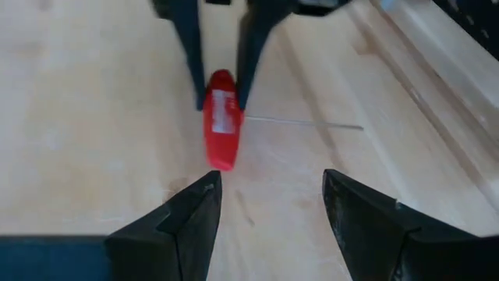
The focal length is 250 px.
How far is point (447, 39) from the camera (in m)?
0.331
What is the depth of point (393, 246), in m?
0.063
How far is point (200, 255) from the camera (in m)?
0.076
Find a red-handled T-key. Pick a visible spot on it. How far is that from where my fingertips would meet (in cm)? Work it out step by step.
Where the fingertips would meet: at (272, 182), depth ≈ 10.9 cm
Red-handled T-key: at (222, 113), depth ≈ 16.8 cm
Forward = object depth − fingertip depth = 16.8 − 10.9 = 5.9 cm
Right of the fingertips ≈ -2.8 cm
Down from the fingertips ≈ -3.6 cm
Total distance = √(forward² + right² + down²) = √(5.9² + (-2.8)² + (-3.6)²) = 7.5 cm
